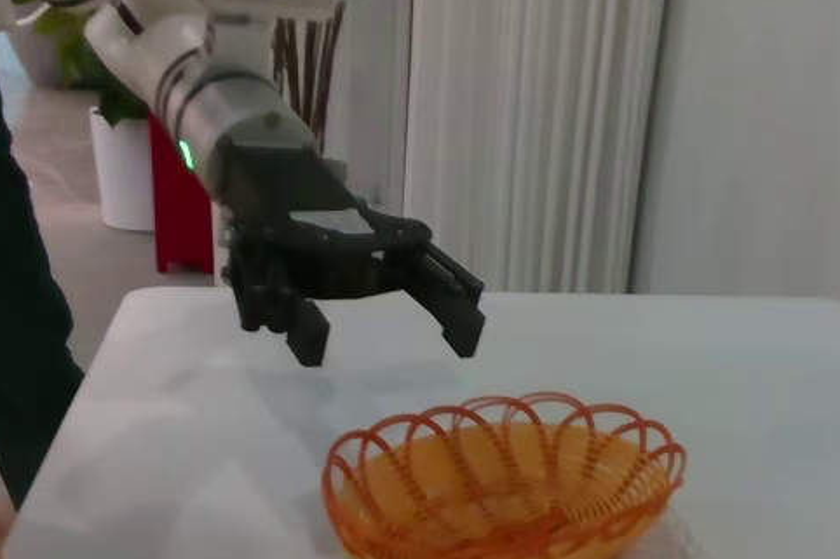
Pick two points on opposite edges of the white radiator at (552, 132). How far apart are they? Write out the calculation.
Actual size ≈ 35.1 cm
Opposite edges: (408, 125), (644, 138)
Apparent size = sqrt((644 - 408)^2 + (138 - 125)^2) = 236 px
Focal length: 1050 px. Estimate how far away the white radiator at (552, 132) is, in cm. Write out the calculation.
Depth = focal length * actual size / apparent size = 1050 * 35.1 / 236 = 156.2 cm
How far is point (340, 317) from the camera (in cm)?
78.0
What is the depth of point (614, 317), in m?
0.819
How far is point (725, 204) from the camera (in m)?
1.279
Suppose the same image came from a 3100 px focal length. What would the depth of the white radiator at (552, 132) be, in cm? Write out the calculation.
Depth = focal length * actual size / apparent size = 3100 * 35.1 / 236 = 461.1 cm
